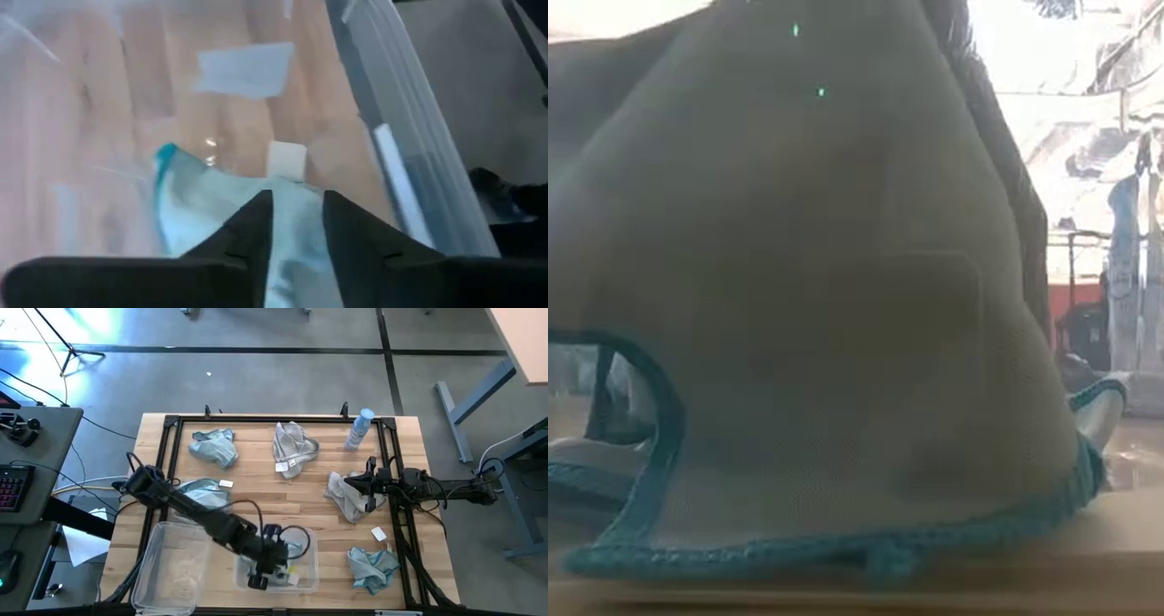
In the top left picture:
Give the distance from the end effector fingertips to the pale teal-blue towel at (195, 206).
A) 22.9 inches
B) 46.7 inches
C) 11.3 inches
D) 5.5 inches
D)
